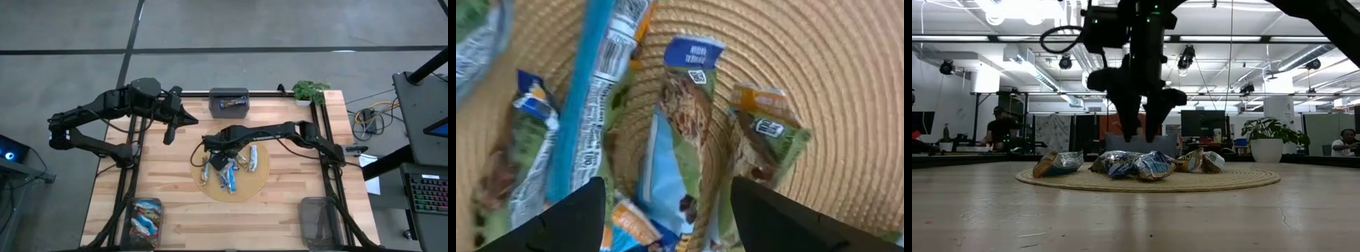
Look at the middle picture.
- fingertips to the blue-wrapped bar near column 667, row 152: 3 cm
